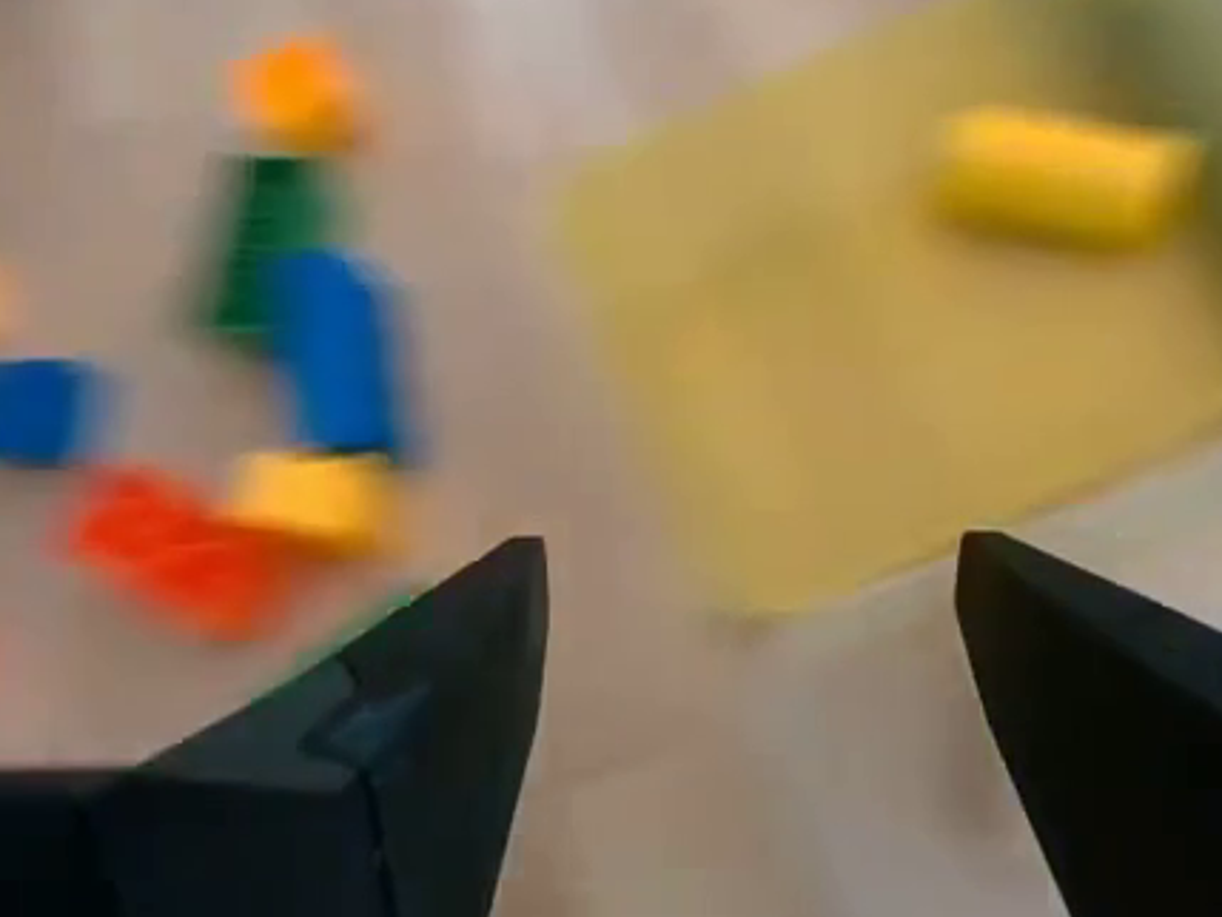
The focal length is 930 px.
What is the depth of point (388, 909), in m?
0.06
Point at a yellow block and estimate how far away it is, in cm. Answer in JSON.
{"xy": [1063, 177], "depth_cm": 26.3}
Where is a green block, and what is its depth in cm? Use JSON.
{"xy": [277, 223], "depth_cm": 30.2}
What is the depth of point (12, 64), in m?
0.37
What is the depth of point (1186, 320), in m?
0.27
